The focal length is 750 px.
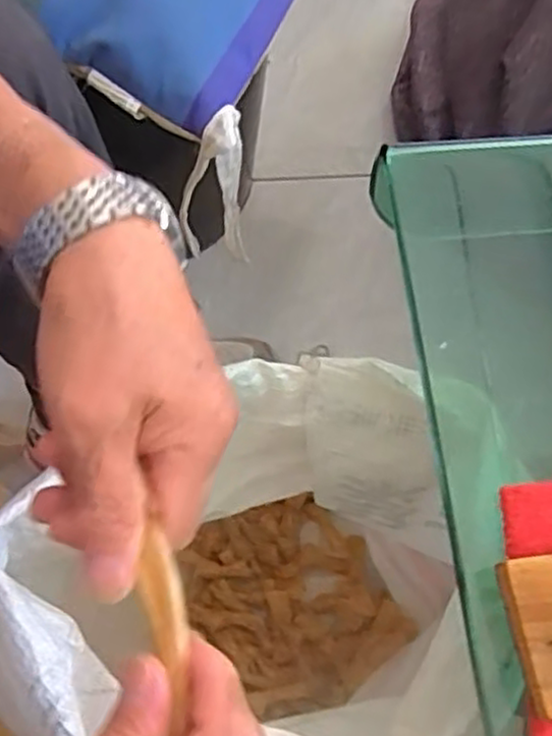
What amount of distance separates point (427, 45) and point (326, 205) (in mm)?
211

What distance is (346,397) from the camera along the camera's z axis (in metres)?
0.503

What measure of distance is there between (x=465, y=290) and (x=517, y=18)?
0.366 m

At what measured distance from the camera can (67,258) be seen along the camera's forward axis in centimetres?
25.2

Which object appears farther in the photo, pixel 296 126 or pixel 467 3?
pixel 296 126

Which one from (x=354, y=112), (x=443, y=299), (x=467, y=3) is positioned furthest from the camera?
(x=354, y=112)

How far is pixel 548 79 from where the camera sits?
2.360 ft

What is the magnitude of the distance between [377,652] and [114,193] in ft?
1.808

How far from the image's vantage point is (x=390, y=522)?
0.583m

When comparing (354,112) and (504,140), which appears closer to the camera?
(504,140)

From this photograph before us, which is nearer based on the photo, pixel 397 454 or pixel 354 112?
pixel 397 454

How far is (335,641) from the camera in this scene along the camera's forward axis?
2.287ft

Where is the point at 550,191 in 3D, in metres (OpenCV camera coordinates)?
(0.160, -0.104, 0.460)

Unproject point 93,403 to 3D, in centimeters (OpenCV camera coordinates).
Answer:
(-6.0, 1.2, 24.3)

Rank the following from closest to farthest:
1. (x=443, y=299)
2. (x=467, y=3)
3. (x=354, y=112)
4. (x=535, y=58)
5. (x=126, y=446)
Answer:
(x=126, y=446)
(x=443, y=299)
(x=535, y=58)
(x=467, y=3)
(x=354, y=112)

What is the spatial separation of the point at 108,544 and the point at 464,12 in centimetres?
76.3

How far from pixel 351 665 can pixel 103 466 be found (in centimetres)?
51.0

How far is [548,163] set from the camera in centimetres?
44.6

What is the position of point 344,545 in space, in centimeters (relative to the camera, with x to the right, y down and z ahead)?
(6.5, 17.3, 74.5)

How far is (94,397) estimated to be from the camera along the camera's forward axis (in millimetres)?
243

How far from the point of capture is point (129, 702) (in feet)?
0.796

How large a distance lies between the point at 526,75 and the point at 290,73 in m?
0.346

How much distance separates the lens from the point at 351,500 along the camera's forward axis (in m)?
0.562
